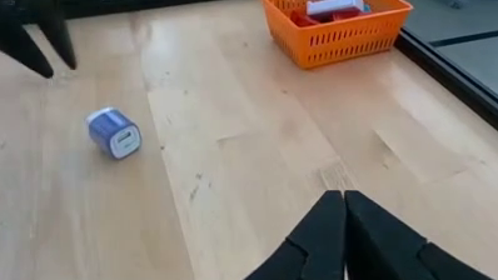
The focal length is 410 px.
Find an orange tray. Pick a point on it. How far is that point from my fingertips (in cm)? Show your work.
Where the fingertips would meet: at (342, 205), depth: about 10.9 cm
Orange tray: at (327, 43), depth: about 44.5 cm
Ahead = object depth - fingertip depth = 44.5 - 10.9 = 33.6 cm
Right of the fingertips: about 1.6 cm
Down from the fingertips: about -12.1 cm
Distance = sqrt(ahead^2 + right^2 + down^2) = sqrt(33.6^2 + 1.6^2 + (-12.1)^2) = 35.7 cm
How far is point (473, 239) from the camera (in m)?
0.291
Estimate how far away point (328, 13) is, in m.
0.488
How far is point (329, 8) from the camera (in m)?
0.486
